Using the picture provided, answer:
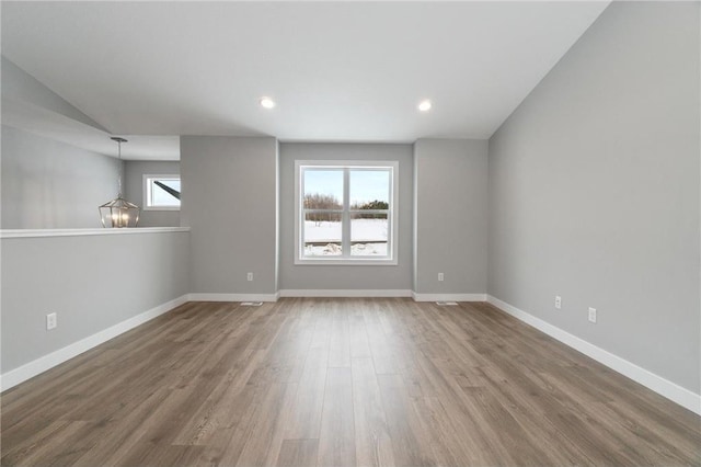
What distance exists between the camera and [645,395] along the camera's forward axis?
2.01 meters

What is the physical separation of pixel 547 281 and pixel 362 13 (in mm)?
3213

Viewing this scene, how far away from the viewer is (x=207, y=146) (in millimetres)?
4492

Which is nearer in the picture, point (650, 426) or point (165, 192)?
point (650, 426)

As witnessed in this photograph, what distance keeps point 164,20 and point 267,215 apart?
2482 mm

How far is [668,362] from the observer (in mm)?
2010

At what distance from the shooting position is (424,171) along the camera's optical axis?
180 inches

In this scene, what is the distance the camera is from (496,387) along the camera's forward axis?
2.07 meters

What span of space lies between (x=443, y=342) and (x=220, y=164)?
151 inches

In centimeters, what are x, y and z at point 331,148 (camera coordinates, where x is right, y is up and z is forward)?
(-31, 136, 484)

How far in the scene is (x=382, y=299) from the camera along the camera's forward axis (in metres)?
4.65

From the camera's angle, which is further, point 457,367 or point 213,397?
point 457,367

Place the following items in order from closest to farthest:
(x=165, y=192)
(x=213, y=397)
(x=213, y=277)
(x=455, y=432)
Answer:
(x=455, y=432)
(x=213, y=397)
(x=213, y=277)
(x=165, y=192)

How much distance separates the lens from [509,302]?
3.98 meters

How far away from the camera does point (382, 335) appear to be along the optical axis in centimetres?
310

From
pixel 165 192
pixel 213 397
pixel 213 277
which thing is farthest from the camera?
pixel 165 192

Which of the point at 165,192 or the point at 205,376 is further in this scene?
the point at 165,192

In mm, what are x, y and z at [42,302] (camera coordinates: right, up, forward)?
(-2370, -526, 2322)

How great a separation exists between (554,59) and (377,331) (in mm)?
3331

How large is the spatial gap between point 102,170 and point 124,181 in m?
0.48

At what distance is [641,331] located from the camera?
221cm

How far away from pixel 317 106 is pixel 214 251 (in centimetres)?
256

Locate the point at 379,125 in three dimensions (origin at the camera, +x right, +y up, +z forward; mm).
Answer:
(405, 1507, 4219)
